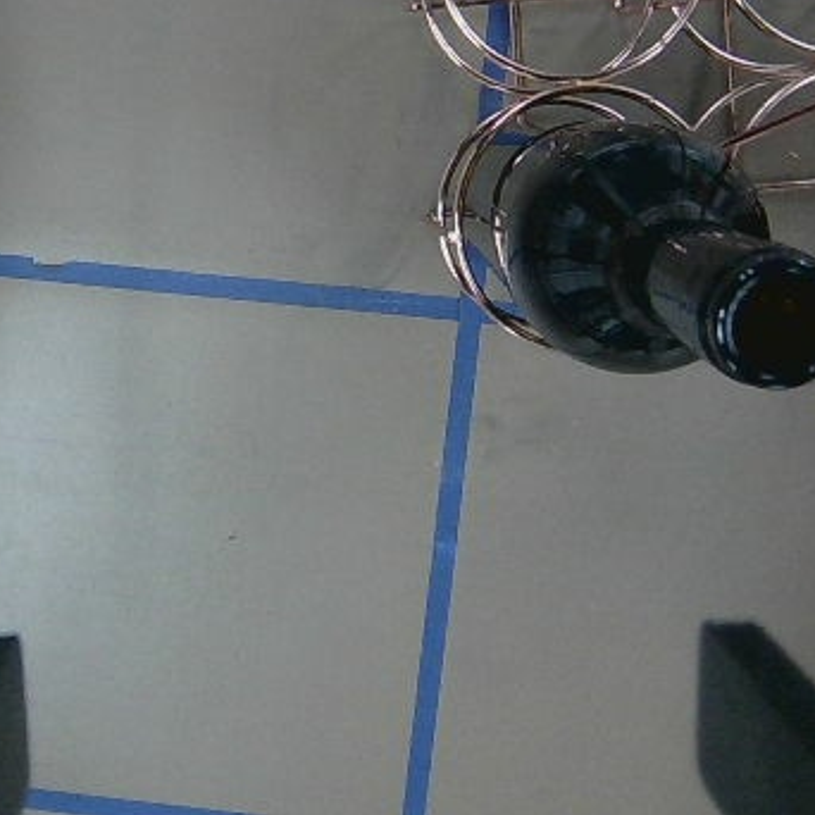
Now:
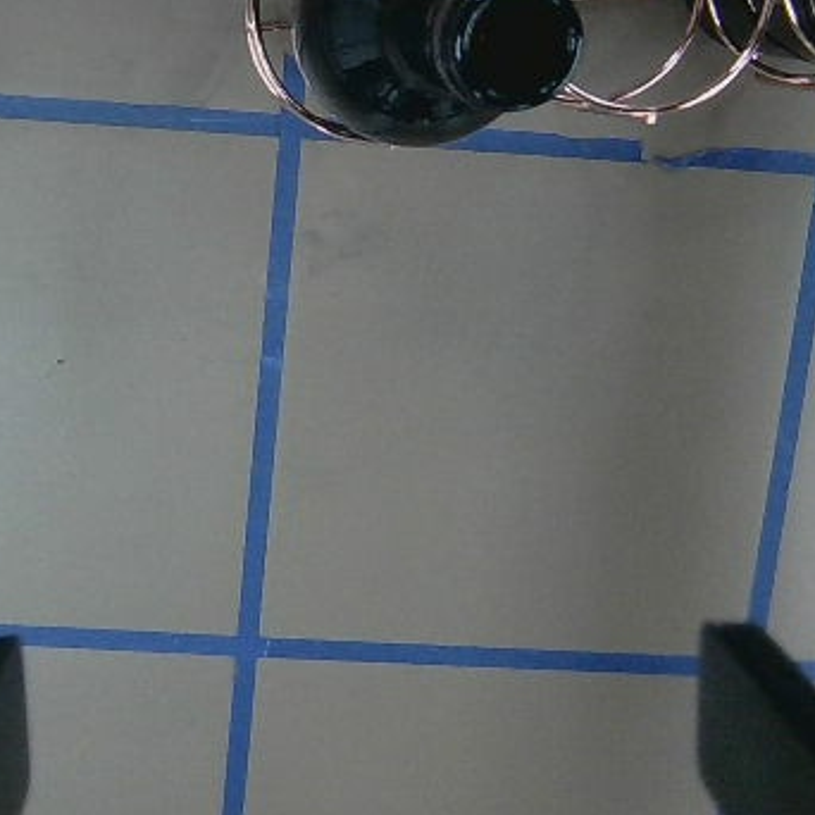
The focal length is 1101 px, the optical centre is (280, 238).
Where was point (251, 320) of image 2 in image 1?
[425, 504]
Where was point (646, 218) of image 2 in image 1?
out of view
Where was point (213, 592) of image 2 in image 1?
[377, 780]
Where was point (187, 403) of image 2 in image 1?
[356, 586]
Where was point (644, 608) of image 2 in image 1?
out of view
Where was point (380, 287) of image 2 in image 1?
[558, 475]
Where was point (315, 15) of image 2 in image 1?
[532, 240]
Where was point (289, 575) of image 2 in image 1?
[457, 772]
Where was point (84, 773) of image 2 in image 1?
out of view
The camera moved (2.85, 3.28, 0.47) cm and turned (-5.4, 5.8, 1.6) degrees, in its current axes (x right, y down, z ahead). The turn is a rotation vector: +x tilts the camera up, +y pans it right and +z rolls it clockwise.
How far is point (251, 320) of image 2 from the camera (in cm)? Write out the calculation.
Match in image 1: (425, 504)
Lens distortion: small
With the camera's turn undone = (425, 504) rotated by (5.4, -5.8, -1.6) degrees = (317, 392)
Shift in y = 392 − 320 = 72 px
Pixels from centre = 392 − 238 = 154 px
Depth = (focal length × move down − pixels from centre × move ahead) / shift = (1101 × 3.28 − 154 × 0.47) / 72 = (3611.28 − 72.38) / 72 = 3538.9 / 72 = 49.2 cm
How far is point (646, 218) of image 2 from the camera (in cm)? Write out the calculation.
Match in image 1: out of view, so can't triangulate
Depth ≈ 48.4 cm
